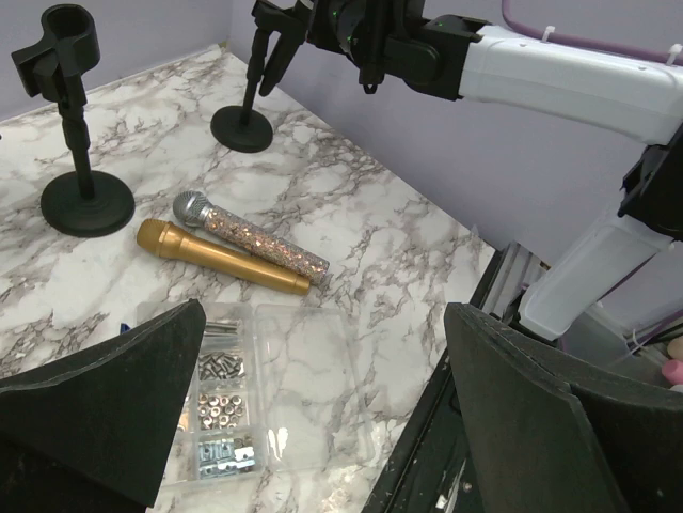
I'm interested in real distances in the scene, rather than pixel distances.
**So how far is point (355,414) from point (564,409)? Tell me briefly.**
I get 49.7 cm.

**So how far is point (545,222) from point (1,239)? Tell me briefly.**
I get 84.9 cm.

**So how far is point (406,62) from point (509,432)? Tell me briefly.**
I get 37.5 cm.

**Estimate the camera's range to point (509,432). Tell me briefly.**
9.4 cm.

**Is point (545,222) more than 53 cm from where the picture was taken? Return a boolean.**
true

